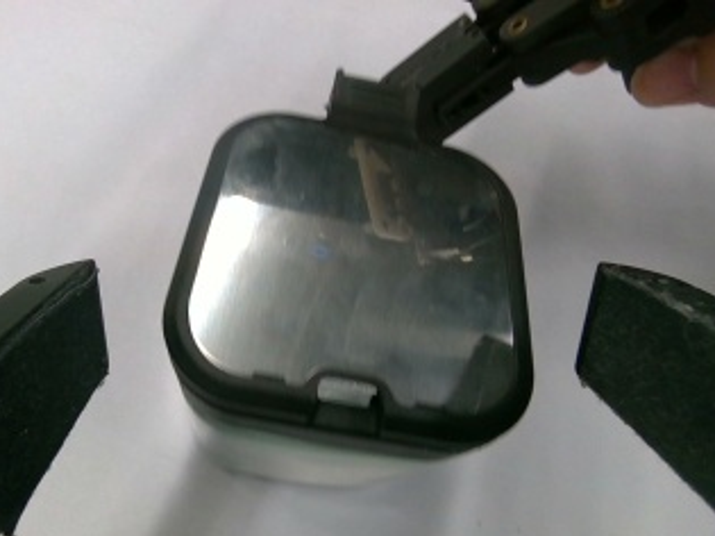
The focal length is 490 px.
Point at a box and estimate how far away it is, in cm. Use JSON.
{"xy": [355, 273], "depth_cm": 10.7}
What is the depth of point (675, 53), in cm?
12.8
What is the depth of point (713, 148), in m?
0.260
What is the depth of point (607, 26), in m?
0.121
